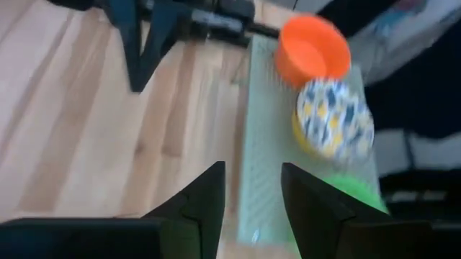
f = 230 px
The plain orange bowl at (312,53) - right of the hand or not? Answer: yes
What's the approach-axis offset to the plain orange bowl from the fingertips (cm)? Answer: 31.1cm
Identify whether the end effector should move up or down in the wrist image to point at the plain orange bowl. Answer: up
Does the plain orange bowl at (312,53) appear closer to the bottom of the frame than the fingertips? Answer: no
